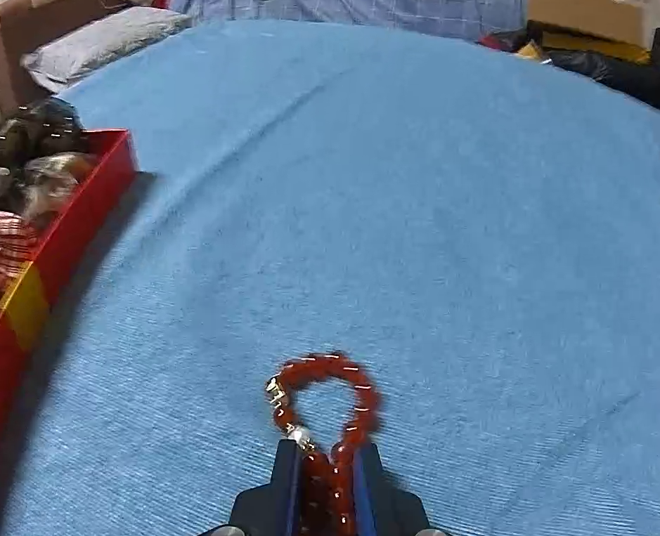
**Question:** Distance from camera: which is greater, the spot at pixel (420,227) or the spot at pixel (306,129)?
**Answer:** The spot at pixel (306,129).

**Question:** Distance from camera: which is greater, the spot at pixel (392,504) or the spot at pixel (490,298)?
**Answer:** The spot at pixel (490,298).

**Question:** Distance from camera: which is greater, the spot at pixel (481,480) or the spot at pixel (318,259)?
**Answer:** The spot at pixel (318,259).

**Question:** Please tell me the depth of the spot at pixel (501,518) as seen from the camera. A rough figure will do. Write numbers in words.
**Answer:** One hundred five millimetres.

